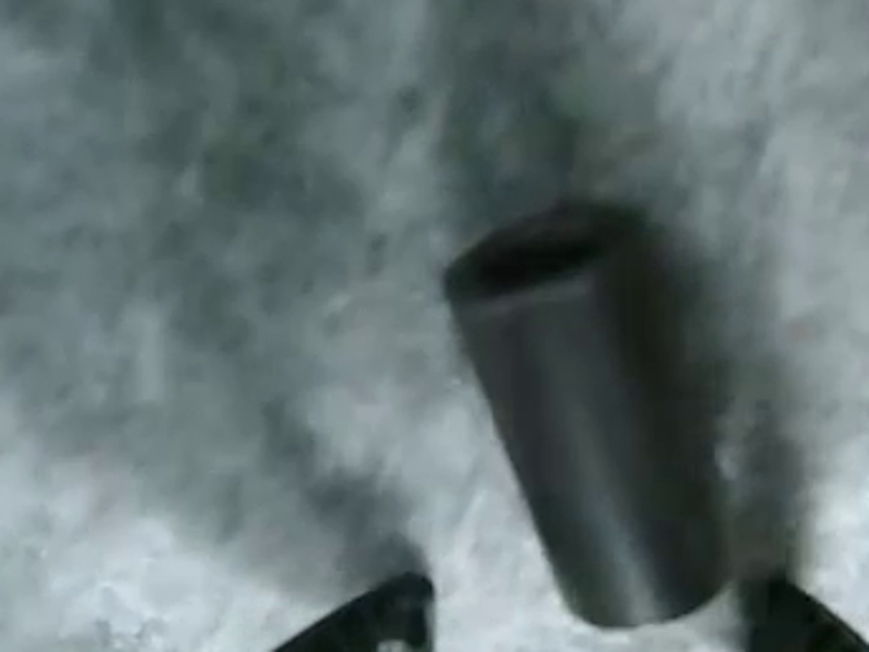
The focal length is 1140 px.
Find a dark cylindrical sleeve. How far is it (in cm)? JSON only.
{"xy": [582, 413], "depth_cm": 9.2}
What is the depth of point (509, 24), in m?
0.093
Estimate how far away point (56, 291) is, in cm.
10.5
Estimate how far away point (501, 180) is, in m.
0.099
